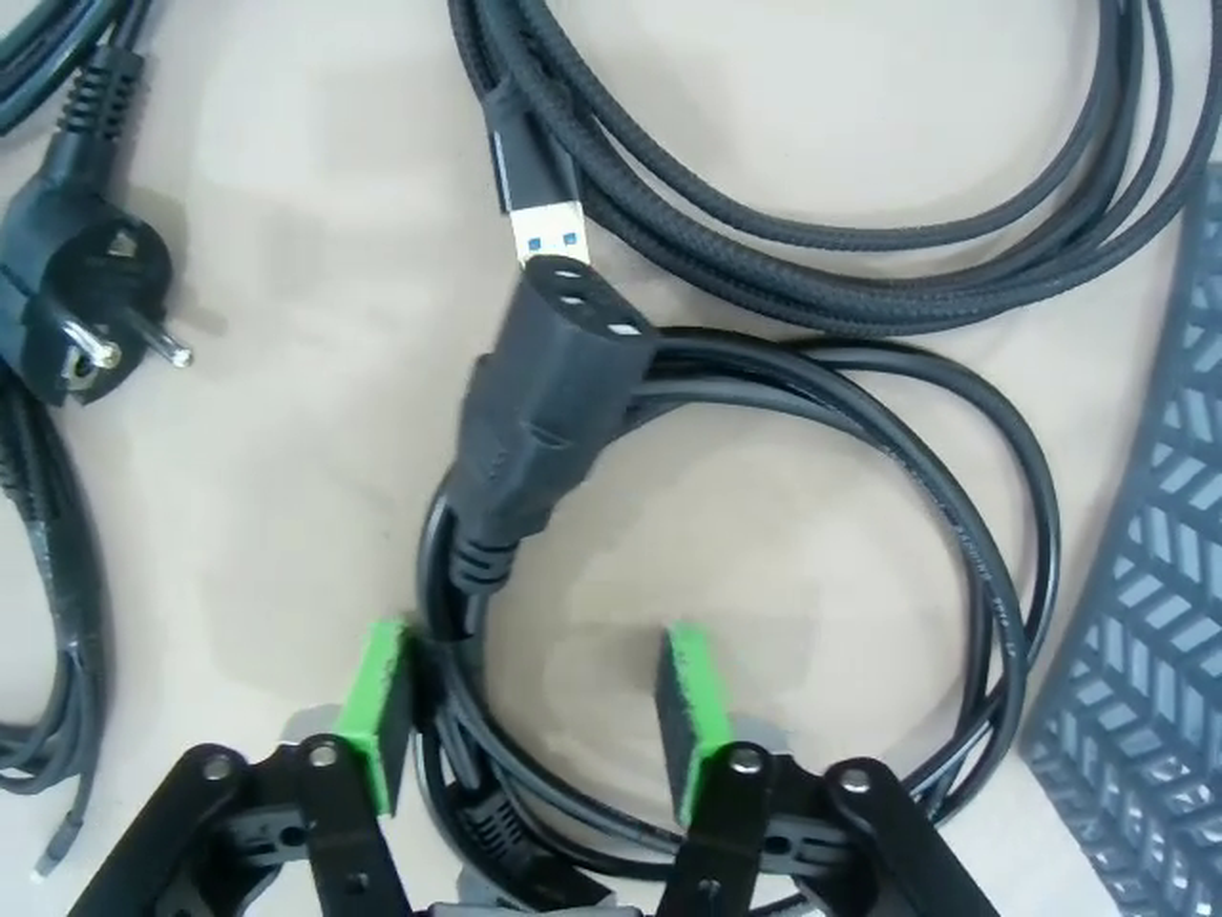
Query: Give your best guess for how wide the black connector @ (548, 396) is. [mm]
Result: about 21 millimeters
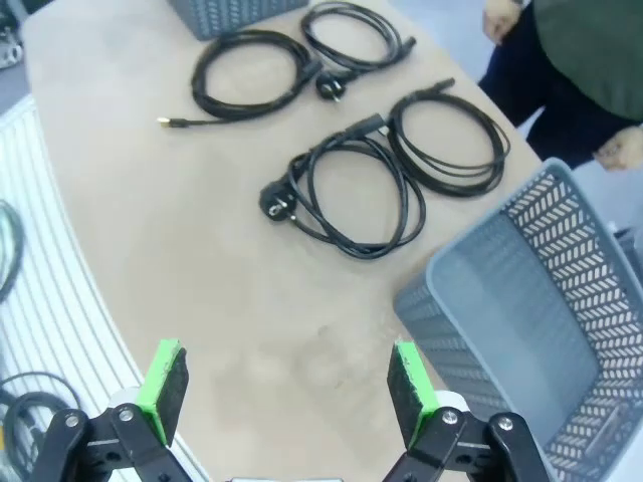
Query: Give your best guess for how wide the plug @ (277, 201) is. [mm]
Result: about 38 millimeters
